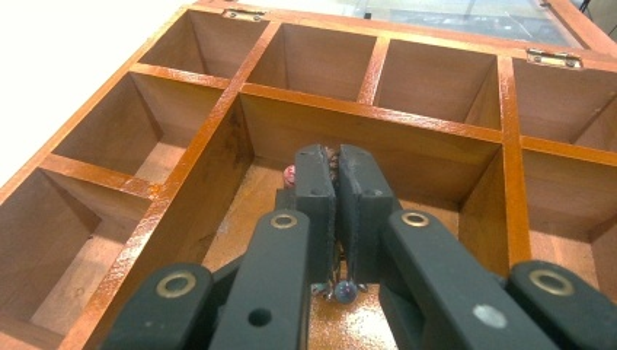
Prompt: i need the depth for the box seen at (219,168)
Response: 151mm

